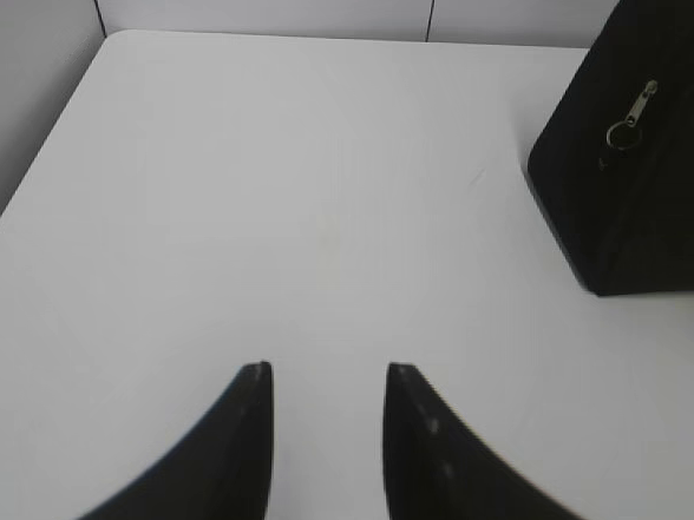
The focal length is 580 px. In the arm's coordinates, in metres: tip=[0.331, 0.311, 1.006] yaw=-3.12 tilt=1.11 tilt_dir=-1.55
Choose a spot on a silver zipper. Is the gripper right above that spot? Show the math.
Silver zipper: at (635, 112)
Where the gripper would land: below the image
Error right in the image: about 0.204 m
Error up in the image: about 0.271 m
Image right, in the arm's axes = (cos(yaw), sin(yaw)) = (cos(-3.12), sin(-3.12)) = (-1.000, -0.022)
Image up, in the arm's axes = (-sin(yaw), cos(yaw)) = (0.022, -1.000)
Move = error right * image right + error up * image up = 0.204 * (-1.000, -0.022) + 0.271 * (0.022, -1.000) = (-0.198, -0.275) m
Target = tip + move = (0.331, 0.311) + (-0.198, -0.275) = (0.133, 0.036) m
Length of the move = sqrt((-0.198)^2 + (-0.275)^2) = 0.339 m
Lined up (within 0.02 m)? 0.339 >= 0.02, so no
